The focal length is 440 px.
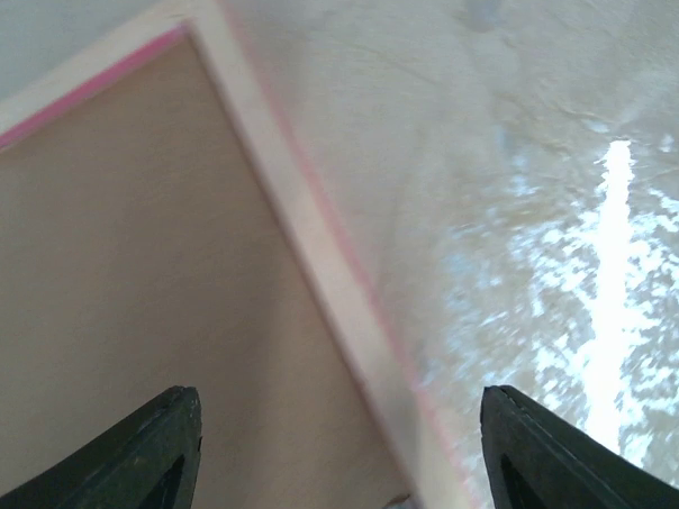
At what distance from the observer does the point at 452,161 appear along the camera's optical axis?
0.162m

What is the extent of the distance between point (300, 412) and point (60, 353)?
0.346 ft

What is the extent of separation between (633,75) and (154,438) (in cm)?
18.4

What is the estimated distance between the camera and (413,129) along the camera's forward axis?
166mm

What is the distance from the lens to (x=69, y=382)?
0.582ft

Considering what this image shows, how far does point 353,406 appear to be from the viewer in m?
0.157

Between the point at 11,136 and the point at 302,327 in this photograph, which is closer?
the point at 302,327

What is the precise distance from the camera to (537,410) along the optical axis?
76 mm

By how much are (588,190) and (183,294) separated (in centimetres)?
15.5

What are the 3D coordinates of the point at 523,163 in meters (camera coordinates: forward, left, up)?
(0.158, -0.066, 0.033)

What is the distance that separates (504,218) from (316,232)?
68 mm

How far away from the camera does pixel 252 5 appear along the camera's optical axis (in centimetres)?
18.4

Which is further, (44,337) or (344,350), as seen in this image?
(44,337)

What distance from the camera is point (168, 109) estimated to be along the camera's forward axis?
0.601 ft

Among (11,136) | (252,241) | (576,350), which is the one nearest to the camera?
(576,350)

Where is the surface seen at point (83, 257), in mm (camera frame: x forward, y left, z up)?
(182, 108, -1)

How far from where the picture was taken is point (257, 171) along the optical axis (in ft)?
0.569

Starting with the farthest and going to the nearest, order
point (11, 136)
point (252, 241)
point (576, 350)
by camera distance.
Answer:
point (11, 136) > point (252, 241) > point (576, 350)

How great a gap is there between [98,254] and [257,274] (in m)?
0.071

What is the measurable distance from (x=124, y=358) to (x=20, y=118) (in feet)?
0.391

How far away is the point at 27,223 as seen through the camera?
18.9 cm

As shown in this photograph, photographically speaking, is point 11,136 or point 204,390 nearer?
point 204,390

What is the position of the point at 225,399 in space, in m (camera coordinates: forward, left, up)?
(0.165, 0.043, -0.055)
